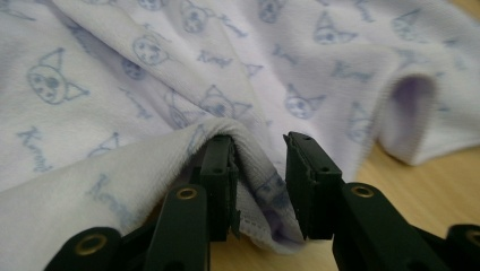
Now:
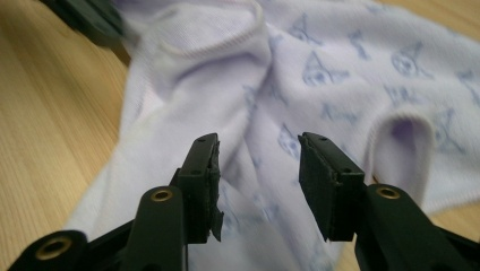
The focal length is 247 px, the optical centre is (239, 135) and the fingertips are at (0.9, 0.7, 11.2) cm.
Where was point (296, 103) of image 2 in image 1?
[307, 61]
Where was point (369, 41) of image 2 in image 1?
[373, 4]
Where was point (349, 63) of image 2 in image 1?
[354, 25]
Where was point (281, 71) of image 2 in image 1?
[291, 29]
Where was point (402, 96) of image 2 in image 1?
[408, 58]
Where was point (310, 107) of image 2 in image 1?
[322, 65]
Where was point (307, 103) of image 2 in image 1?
[319, 61]
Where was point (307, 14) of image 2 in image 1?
out of view
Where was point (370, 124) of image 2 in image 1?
[382, 83]
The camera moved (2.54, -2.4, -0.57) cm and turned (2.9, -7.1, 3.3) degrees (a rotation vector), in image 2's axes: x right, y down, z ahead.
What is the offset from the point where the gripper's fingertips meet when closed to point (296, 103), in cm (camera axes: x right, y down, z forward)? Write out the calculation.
In image 1: (307, 61)
Lens distortion: small
Corrected for the turn = (307, 61) rotated by (-2.9, 7.1, -3.3) degrees = (336, 67)
Disparity in x = 336 - 296 = 40 px
Pixels from centre = 336 - 239 = 97 px
Depth = (focal length · move right - pixels from centre · move ahead) / disparity = (247 · 2.54 - 97 · (-0.57)) / 40 = (627.38 - (-55.29)) / 40 = 682.67 / 40 = 17.1 cm
Right of the camera = (x - centre x) · depth / focal length = (296 - 239) · 17.1 / 247 = 3.9 cm
Down from the camera = (y - centre y) · depth / focal length = (103 - 135) · 17.1 / 247 = -2.2 cm
From the fingertips = (right, down, depth) - fingertips = (3.9, -2.2, 17.1) - (0.9, 0.7, 11.2) = (3.0, -2.9, 5.9) cm
If I closed now, would that point be between the fingertips? no
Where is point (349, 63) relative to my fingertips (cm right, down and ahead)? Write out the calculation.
In image 1: (354, 25)
Lens distortion: small
Corrected for the turn = (354, 25) rotated by (-2.9, 7.1, -3.3) degrees = (384, 25)
Disparity in y = 25 - 63 = -38 px
Pixels from centre = 25 - 135 = -110 px
Depth = (focal length · move down - pixels from centre · move ahead) / disparity = (247 · (-2.4) - (-110) · (-0.57)) / (-38) = (-592.8 - 62.7) / (-38) = -655.5 / (-38) = 17.2 cm
Right of the camera = (x - centre x) · depth / focal length = (349 - 239) · 17.2 / 247 = 7.7 cm
Down from the camera = (y - centre y) · depth / focal length = (63 - 135) · 17.2 / 247 = -5.0 cm
From the fingertips = (right, down, depth) - fingertips = (7.7, -5.0, 17.2) - (0.9, 0.7, 11.2) = (6.8, -5.7, 6.0) cm
If I closed now, would that point be between the fingertips? no
